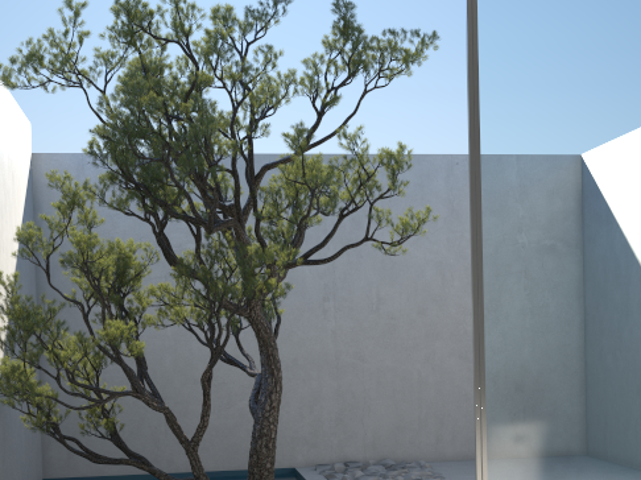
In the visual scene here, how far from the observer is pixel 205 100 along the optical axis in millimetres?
6940

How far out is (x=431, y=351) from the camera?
34.1 feet

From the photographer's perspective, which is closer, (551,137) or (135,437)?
(551,137)

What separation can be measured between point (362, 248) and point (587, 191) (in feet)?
19.2

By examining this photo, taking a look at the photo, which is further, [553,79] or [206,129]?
[206,129]

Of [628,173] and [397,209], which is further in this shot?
[397,209]

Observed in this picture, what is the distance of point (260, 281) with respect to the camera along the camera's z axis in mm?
6589

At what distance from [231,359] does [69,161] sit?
323cm

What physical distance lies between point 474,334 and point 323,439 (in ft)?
19.5

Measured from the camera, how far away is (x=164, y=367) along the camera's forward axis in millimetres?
10093

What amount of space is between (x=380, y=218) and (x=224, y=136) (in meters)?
1.05

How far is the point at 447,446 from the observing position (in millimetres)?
10335

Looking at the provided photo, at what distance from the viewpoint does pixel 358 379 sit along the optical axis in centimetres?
1029

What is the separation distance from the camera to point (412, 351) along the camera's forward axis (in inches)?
408

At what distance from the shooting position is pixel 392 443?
33.7ft

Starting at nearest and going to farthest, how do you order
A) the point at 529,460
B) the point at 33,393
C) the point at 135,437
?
the point at 529,460
the point at 33,393
the point at 135,437

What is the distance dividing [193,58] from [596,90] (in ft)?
8.92

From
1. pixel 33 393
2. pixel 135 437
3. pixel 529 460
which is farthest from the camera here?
pixel 135 437

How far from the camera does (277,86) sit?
7091mm

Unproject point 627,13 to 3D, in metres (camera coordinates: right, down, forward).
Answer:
(1.20, -0.88, 4.65)

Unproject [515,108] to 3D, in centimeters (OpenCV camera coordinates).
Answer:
(75, -50, 456)

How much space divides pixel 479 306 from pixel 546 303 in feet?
0.90

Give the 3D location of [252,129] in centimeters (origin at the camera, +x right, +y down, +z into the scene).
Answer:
(-38, -61, 673)
